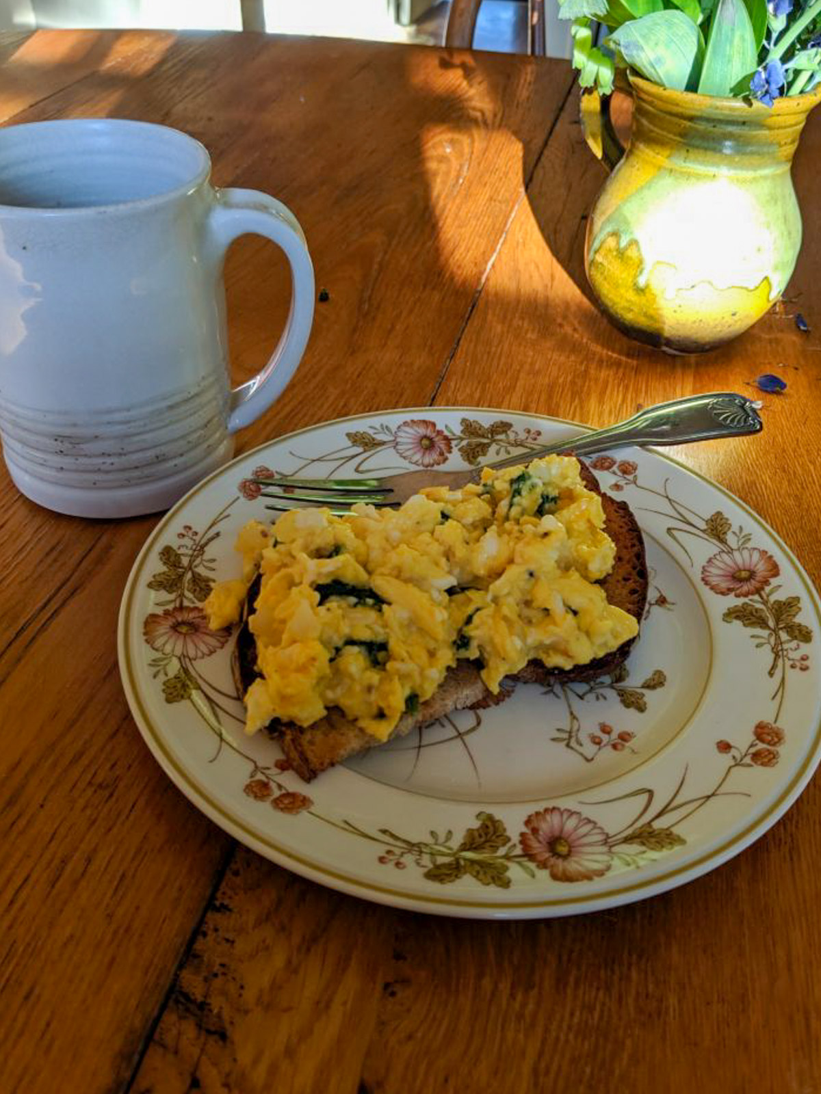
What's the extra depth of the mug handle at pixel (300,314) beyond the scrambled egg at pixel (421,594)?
0.08 m
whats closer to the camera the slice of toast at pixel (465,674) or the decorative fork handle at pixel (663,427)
The slice of toast
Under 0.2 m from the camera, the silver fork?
No
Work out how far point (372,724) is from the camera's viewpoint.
0.41 m
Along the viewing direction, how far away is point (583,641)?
0.43 m
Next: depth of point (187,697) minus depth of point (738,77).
-0.11 m
